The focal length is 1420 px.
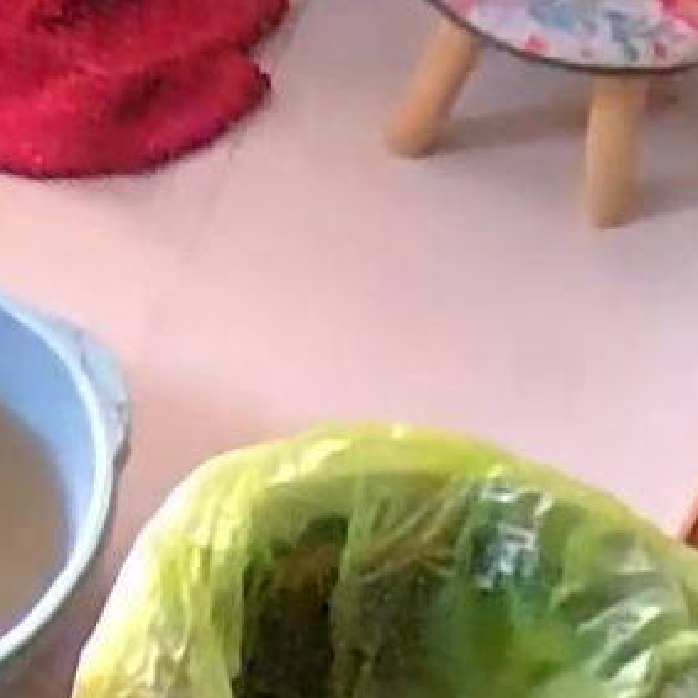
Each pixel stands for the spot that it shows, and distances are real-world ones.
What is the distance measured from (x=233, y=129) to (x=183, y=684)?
781mm

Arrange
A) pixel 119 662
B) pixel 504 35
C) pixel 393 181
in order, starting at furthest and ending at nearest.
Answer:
1. pixel 393 181
2. pixel 504 35
3. pixel 119 662

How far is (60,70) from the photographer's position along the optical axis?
1.199m

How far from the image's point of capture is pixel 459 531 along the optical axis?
523mm

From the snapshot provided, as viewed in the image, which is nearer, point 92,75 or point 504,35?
point 504,35

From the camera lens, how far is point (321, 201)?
1.168 meters

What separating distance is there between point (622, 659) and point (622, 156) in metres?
0.725

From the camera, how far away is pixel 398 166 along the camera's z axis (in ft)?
3.837

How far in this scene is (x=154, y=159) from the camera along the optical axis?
1.165 metres

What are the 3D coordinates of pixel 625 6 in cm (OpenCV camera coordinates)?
(19.7, -24.6, 106.3)

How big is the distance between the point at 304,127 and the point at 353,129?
41mm

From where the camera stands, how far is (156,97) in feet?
3.890

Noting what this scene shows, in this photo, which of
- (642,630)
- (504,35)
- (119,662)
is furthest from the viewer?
(504,35)

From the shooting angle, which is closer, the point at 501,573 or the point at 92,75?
the point at 501,573

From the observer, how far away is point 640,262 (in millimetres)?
1145

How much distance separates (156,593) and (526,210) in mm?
757

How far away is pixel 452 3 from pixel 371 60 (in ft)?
0.882

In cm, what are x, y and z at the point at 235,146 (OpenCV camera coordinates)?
(-9.3, -16.4, 116.4)

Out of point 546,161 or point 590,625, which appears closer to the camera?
point 590,625

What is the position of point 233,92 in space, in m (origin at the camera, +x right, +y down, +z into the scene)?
(-0.095, -0.209, 1.173)

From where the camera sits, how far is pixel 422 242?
1.172 meters

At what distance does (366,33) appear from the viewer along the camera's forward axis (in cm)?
132.8

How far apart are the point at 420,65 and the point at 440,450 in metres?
0.834
